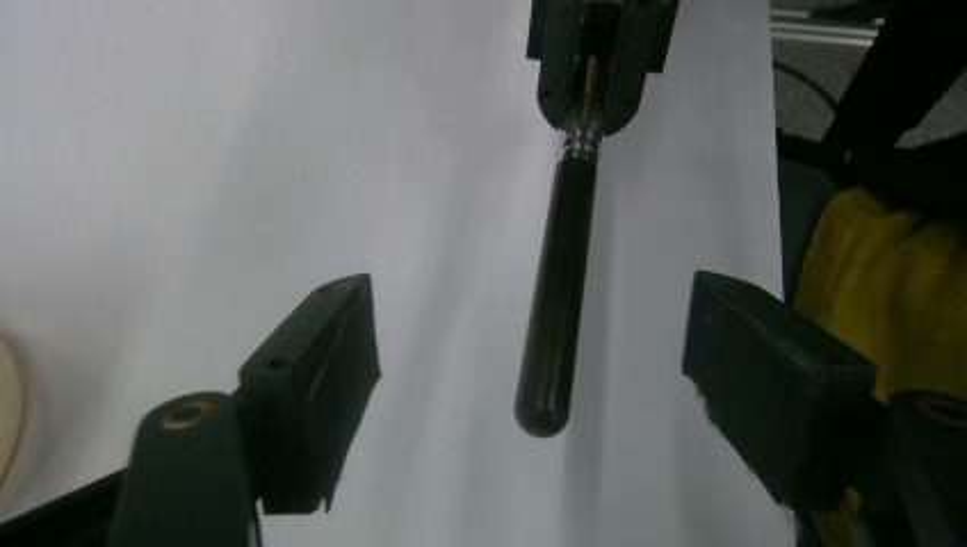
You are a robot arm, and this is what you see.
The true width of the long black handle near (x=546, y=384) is 1.0 cm.
